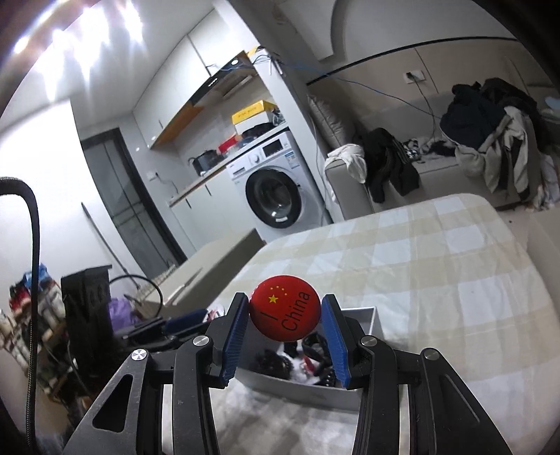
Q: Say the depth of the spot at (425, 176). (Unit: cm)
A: about 88.2cm
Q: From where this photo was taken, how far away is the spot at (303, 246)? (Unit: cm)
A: about 58.5cm
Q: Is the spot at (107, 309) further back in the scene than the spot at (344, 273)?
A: no
